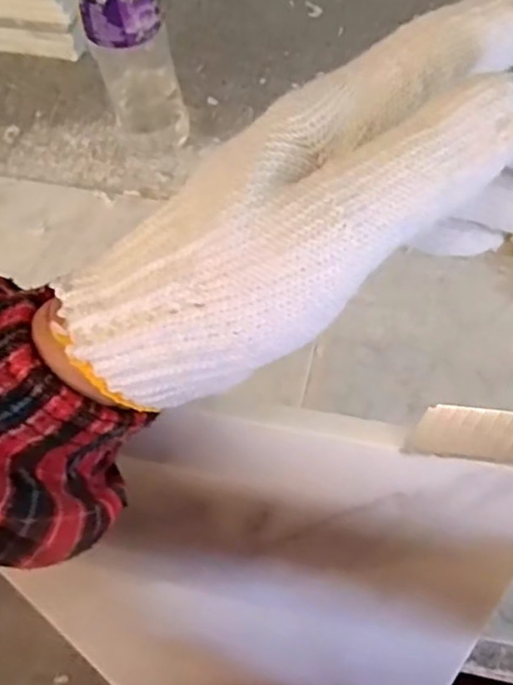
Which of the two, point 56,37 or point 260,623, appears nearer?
point 260,623

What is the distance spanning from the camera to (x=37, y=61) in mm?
747

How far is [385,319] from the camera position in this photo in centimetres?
54.0

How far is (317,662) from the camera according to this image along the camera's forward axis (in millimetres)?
460

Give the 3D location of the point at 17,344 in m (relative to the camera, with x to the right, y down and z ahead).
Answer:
(-0.062, 0.000, 0.189)

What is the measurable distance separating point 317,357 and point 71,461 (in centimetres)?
33.7

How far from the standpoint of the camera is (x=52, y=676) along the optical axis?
1.194 m

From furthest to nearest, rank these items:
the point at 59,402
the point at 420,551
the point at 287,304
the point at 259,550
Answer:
the point at 259,550 → the point at 420,551 → the point at 59,402 → the point at 287,304

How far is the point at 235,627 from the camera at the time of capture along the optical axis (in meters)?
0.431

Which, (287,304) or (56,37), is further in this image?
(56,37)

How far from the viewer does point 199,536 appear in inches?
13.39

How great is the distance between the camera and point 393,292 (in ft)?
1.806

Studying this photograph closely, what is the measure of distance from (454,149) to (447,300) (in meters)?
0.405

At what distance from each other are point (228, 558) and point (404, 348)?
9.54 inches

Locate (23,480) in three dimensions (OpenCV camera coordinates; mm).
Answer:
(-64, 38, 200)

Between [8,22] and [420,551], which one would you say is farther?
[8,22]

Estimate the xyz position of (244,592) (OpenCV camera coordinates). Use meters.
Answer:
(-0.005, 0.140, 0.385)

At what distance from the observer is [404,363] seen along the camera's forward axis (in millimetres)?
520

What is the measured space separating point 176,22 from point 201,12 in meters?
0.031

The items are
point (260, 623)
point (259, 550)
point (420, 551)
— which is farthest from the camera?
point (260, 623)

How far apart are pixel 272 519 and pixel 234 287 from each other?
0.168m

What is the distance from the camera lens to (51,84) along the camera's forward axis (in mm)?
723

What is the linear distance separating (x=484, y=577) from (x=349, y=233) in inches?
8.01
